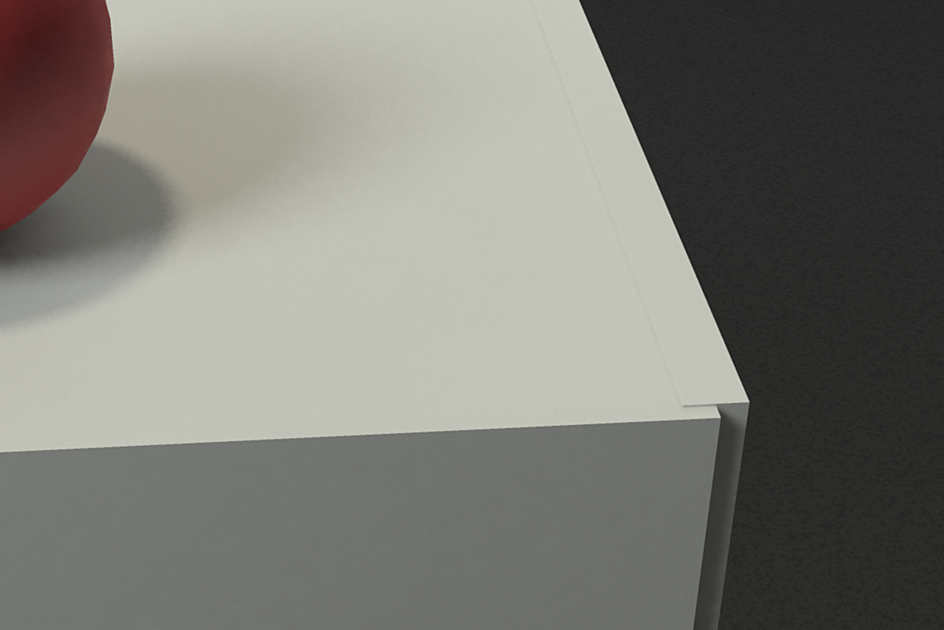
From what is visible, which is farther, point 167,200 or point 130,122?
point 130,122

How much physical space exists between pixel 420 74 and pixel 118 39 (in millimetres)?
75

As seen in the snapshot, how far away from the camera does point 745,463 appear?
3.969ft

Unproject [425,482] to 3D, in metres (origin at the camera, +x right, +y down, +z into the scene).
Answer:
(-0.008, 0.029, 0.314)

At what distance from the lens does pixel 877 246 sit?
145.6 cm

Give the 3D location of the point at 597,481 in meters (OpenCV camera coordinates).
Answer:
(0.022, 0.029, 0.318)

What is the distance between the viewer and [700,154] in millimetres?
1580

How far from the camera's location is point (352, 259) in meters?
0.35

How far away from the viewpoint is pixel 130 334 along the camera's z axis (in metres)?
0.33

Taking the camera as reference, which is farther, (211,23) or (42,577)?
(211,23)

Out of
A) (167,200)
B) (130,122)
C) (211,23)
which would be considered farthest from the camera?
(211,23)

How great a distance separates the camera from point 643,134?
160.9 cm

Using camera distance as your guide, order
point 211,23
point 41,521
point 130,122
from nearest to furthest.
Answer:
point 41,521 < point 130,122 < point 211,23

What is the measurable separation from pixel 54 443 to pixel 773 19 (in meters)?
1.61

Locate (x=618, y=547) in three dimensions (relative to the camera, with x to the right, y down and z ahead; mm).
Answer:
(27, 42, 327)

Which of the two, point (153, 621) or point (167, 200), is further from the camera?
point (167, 200)

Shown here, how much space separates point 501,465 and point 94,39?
110 millimetres

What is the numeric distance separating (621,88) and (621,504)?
1391 mm

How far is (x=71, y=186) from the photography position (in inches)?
14.78

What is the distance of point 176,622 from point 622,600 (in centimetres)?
8.2

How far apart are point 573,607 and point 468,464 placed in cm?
4.0

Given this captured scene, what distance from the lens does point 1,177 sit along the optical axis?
32.4 cm

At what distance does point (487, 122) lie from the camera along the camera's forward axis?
0.41 meters
